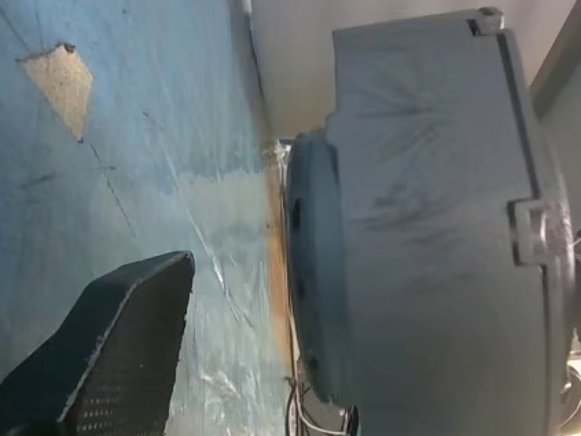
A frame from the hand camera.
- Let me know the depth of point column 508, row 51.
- Depth: 9.1 centimetres.
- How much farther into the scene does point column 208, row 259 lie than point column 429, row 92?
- Roughly 21.2 centimetres farther from the camera.
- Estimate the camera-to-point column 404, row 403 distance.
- The camera is 8.3 centimetres from point column 404, row 403.
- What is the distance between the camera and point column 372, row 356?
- Roughly 8.2 centimetres from the viewpoint.
